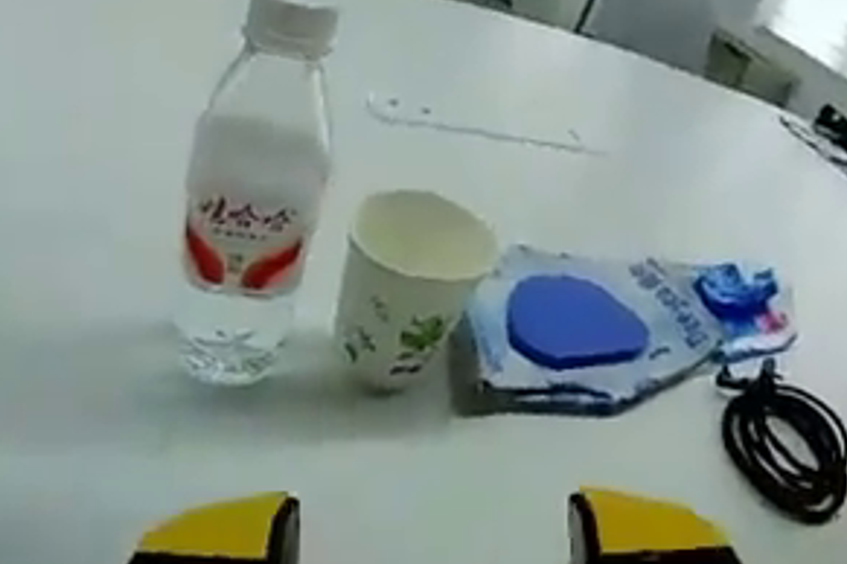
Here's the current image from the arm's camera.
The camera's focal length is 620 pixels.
If a fog effect that thickens with distance were added to this image, which of the paper cup or the thin white strip would stay more clearly visible? the paper cup
Turn the picture upside down. Is the paper cup now to the right or left of the small blue packet @ <737, 295>? right
If the picture were flipped upside down, would the paper cup be above the thin white strip? yes
Within the frame, could more equal-width items be lined up side by side to the left of the small blue packet @ <737, 295> than to its right? yes
Printing this photo line by line beginning at the top, would the thin white strip start printing earlier than the small blue packet @ <737, 295>? yes
